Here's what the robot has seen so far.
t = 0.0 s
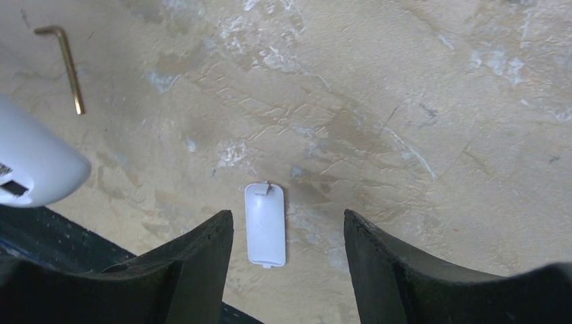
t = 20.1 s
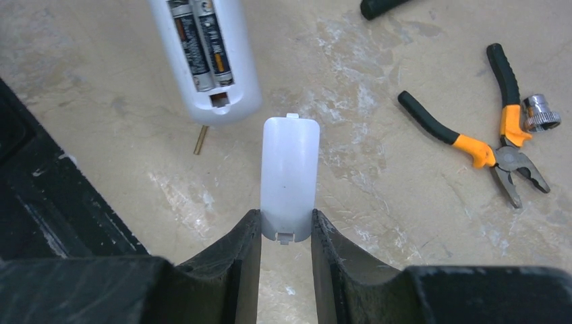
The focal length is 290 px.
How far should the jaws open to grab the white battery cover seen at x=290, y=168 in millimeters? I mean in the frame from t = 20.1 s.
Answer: roughly 27 mm
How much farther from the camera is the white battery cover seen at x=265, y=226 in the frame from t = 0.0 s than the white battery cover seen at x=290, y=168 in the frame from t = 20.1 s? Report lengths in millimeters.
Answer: 63 mm
